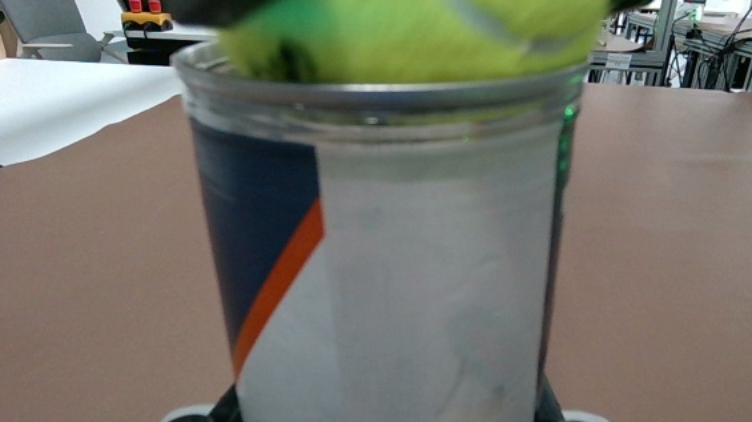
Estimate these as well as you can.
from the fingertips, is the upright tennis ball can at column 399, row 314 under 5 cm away No
